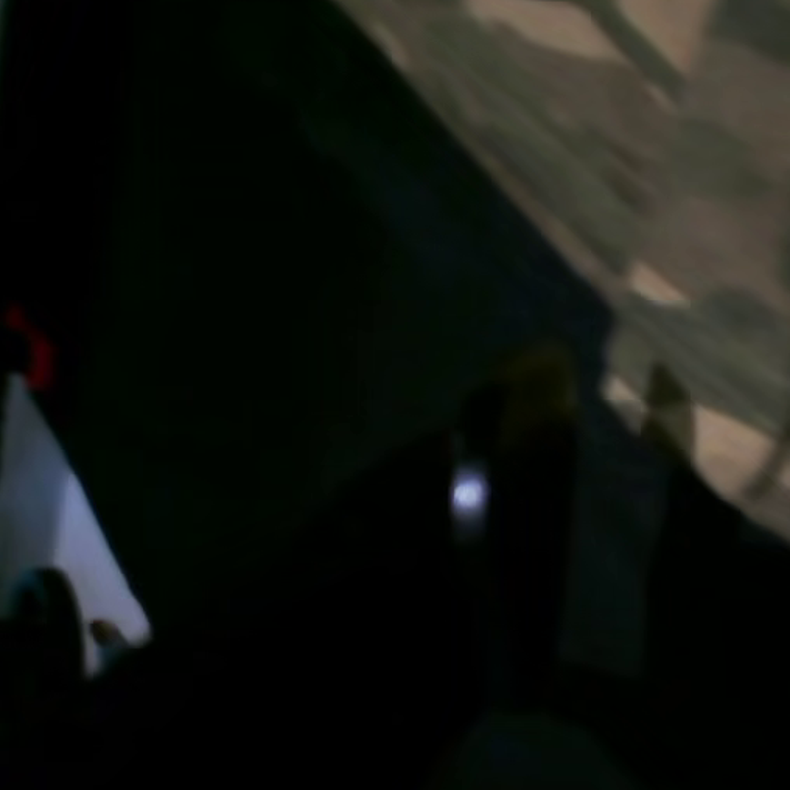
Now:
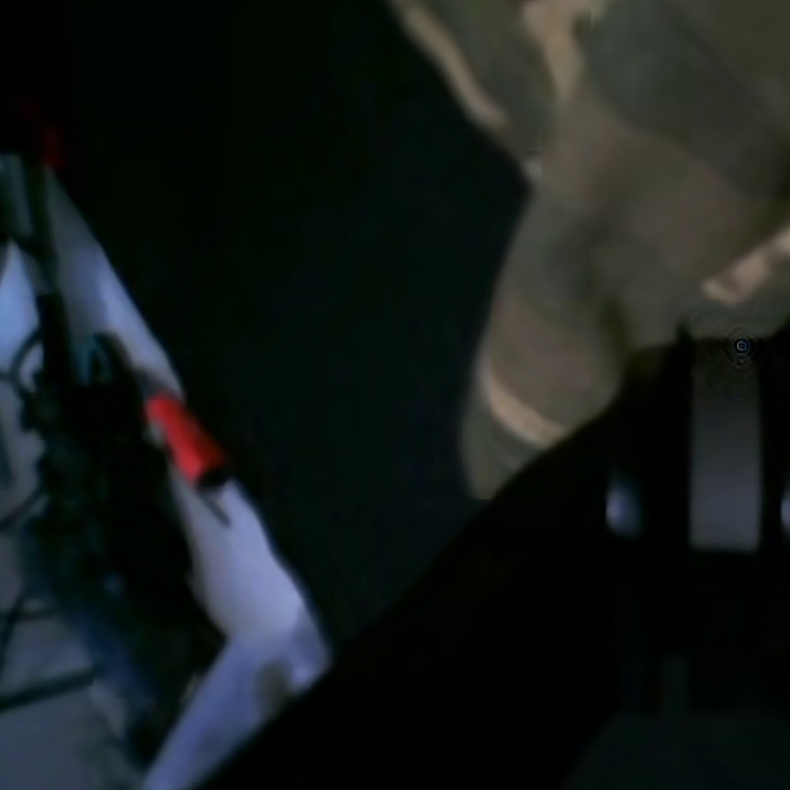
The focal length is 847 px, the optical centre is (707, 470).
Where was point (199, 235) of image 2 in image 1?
[240, 494]
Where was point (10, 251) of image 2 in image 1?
out of view
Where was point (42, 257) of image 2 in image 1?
out of view
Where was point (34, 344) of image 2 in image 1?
out of view
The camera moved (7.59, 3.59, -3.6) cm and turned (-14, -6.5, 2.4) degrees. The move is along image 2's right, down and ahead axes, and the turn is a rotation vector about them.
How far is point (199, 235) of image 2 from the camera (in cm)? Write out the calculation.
In image 1: (240, 494)
Lens distortion: small
Corrected for the turn = (240, 494) rotated by (14, 6.5, -2.4) degrees = (348, 306)
Parallax in x = 348 − 199 = 149 px
Pixels from centre = 348 − 707 = -359 px
Depth = (focal length × move right − pixels from centre × move ahead) ÷ parallax = (847 × 7.59 − (-359) × (-3.6)) ÷ 149 = (6428.73 − 1292.4) ÷ 149 = 5136.33 ÷ 149 = 34.5 cm
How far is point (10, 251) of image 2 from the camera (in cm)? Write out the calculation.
In image 1: out of view, so can't triangulate
Estimated depth ≈ 64.4 cm
